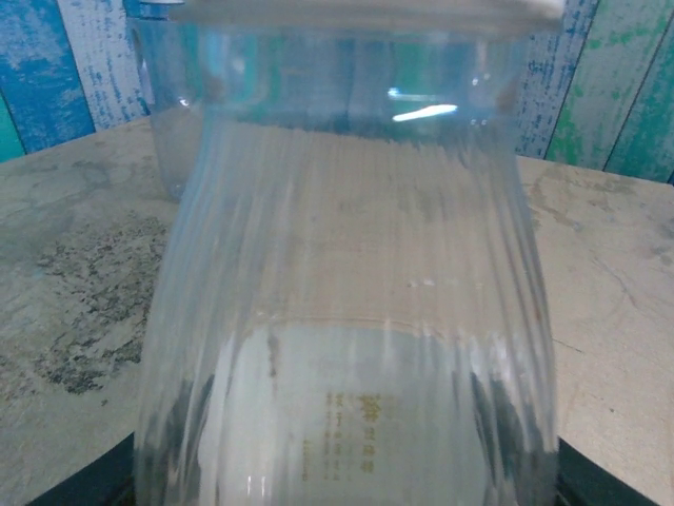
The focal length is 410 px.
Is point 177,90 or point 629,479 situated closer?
point 629,479

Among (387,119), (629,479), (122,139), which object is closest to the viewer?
(629,479)

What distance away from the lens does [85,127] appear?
0.54 m

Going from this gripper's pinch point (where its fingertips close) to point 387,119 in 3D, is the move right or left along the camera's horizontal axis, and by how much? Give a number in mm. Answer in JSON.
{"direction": "right", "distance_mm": 35}

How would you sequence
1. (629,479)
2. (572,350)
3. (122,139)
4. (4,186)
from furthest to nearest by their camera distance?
1. (122,139)
2. (4,186)
3. (572,350)
4. (629,479)

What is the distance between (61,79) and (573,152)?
0.69 meters

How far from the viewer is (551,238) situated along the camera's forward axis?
14.90 inches

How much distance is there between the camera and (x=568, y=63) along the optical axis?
1.763 ft

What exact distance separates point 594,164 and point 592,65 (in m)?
0.14

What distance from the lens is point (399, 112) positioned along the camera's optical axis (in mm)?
315

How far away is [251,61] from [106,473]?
25.3cm

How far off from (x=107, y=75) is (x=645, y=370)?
2.173 feet

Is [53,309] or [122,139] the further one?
[122,139]

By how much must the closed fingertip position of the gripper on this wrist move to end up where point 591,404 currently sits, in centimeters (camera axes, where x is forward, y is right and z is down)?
(13.2, 14.1, 5.1)

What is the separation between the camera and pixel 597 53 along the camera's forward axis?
20.41 inches

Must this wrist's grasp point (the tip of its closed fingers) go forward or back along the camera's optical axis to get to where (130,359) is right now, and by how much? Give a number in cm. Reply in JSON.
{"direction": "forward", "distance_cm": 13.9}

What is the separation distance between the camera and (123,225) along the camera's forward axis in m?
0.35

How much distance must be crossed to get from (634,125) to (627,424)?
481 millimetres

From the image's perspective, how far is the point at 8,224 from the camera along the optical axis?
0.34 metres

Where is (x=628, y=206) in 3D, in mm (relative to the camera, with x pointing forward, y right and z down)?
(448, 319, -52)

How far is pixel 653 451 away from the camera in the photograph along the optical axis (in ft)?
0.68

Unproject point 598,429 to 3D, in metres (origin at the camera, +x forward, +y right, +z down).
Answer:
(0.215, 0.137, 0.093)

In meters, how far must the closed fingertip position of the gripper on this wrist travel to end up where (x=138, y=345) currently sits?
0.19

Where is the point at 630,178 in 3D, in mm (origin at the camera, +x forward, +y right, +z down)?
(515, 369, -95)

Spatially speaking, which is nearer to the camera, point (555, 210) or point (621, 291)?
point (621, 291)

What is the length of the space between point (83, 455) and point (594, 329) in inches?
12.18

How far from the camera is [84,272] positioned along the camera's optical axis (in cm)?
29.6
